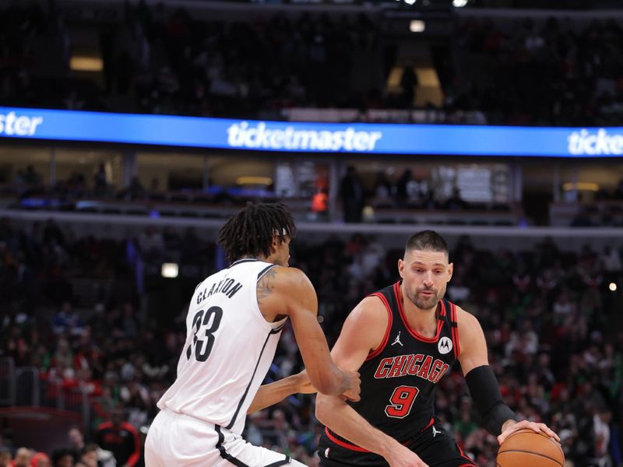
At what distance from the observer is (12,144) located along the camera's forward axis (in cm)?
2739

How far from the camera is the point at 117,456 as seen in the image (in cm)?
1319

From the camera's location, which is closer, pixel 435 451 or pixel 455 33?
pixel 435 451

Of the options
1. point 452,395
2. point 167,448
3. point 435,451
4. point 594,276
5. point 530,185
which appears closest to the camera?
point 167,448

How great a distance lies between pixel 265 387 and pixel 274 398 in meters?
0.10

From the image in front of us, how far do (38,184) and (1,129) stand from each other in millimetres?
1737

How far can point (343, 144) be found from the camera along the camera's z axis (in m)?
27.4

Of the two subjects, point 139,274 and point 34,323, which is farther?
point 139,274

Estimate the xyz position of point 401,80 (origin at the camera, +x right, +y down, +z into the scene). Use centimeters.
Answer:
(278, -473, 3041)

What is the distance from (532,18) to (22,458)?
24.5 meters

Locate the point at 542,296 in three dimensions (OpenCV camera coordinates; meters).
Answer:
(5.42, 1.49, 23.09)

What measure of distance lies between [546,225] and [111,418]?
18516 mm

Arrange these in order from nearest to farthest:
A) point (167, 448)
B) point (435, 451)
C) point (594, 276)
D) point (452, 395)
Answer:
1. point (167, 448)
2. point (435, 451)
3. point (452, 395)
4. point (594, 276)

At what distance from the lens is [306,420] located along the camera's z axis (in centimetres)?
1694

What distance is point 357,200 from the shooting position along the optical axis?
1061 inches

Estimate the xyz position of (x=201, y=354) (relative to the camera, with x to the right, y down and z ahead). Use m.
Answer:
(-0.53, 0.58, 4.74)

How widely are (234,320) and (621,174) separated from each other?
88.0 feet

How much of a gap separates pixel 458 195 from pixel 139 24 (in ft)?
35.1

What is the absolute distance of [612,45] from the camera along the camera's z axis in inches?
1182

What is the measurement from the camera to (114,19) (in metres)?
30.7

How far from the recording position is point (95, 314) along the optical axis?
69.6 feet

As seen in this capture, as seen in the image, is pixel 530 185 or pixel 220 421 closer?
pixel 220 421

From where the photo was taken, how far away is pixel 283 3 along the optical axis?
1217 inches
